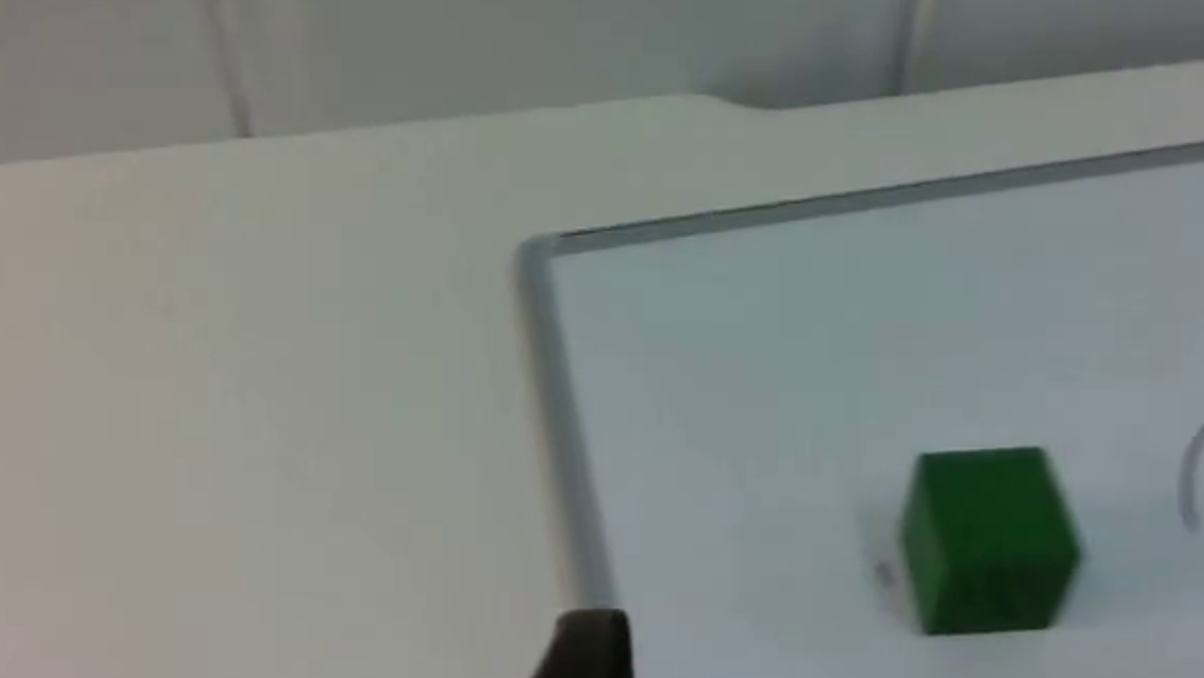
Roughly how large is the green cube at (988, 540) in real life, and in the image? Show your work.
Real size ≈ 6.9 cm
Endpoints: (983, 449), (995, 633)
Size in the image = sqrt((995 - 983)^2 + (633 - 449)^2) = 184 px
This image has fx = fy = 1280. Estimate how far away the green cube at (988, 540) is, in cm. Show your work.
Depth = focal length * real size / size in the image = 1280 * 6.9 / 184 = 48.0 cm
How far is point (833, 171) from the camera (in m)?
0.699
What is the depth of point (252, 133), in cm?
72.4
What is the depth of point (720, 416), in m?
0.569
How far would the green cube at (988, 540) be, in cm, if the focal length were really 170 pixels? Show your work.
Depth = focal length * real size / size in the image = 170 * 6.9 / 184 = 6.4 cm
